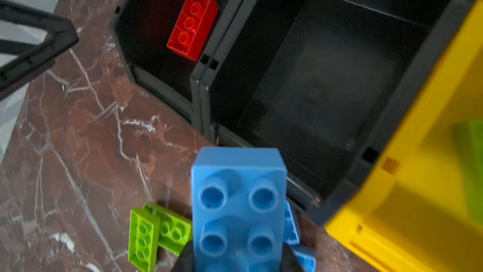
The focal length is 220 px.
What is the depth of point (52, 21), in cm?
13.8
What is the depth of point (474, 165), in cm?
14.2
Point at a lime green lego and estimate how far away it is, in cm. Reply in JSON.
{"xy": [175, 230], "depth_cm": 23.8}
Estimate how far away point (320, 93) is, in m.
0.202
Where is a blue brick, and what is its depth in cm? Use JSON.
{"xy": [239, 178], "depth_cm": 7.9}
